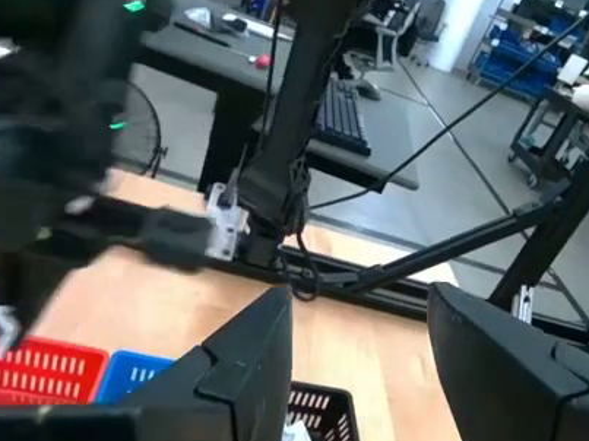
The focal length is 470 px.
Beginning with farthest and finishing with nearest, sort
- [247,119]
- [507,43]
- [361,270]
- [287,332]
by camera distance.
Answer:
[507,43] > [247,119] > [361,270] > [287,332]

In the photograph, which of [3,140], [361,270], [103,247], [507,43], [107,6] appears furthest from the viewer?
[507,43]

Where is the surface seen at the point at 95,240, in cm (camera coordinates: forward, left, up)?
(24.2, 10.0, -1.0)

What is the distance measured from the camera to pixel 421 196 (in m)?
3.158

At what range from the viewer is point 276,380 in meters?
0.084

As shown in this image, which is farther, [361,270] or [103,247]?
[361,270]

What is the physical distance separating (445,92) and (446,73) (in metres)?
0.682

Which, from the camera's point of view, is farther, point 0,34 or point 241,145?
point 241,145

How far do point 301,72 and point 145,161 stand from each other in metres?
1.549

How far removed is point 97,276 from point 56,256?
1.117 ft

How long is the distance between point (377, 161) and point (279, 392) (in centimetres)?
88.7

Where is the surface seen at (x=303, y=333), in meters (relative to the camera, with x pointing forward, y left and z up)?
(0.578, -0.011, -0.138)

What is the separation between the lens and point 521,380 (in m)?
0.065

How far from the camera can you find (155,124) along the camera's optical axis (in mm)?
1883

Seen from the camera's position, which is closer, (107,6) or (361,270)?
(107,6)

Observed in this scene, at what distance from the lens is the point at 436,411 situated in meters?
0.542

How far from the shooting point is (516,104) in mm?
5584

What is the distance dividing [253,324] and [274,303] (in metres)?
0.011

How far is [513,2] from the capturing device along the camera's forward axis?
16.340 feet

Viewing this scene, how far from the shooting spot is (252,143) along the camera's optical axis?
0.943 m

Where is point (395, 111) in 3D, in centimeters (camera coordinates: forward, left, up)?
(131.0, -28.2, 30.5)

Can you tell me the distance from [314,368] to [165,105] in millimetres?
2754

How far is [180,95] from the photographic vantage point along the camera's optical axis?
127.17 inches
